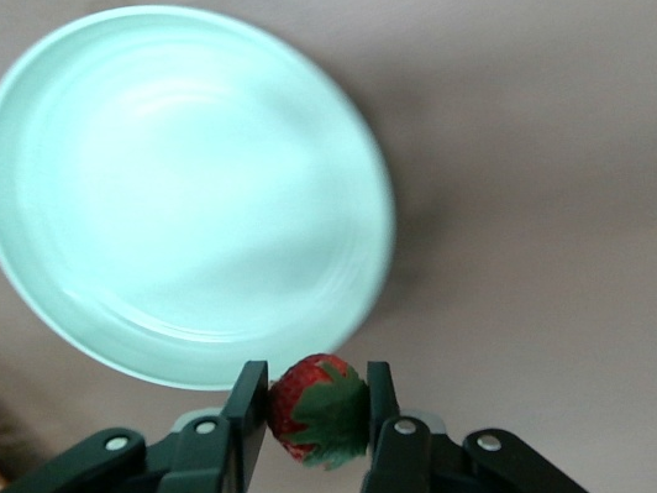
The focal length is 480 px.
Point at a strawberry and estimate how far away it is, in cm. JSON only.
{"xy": [315, 410], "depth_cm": 13.6}
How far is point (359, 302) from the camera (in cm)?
24.6
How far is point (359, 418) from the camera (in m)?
0.140
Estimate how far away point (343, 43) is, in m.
0.220
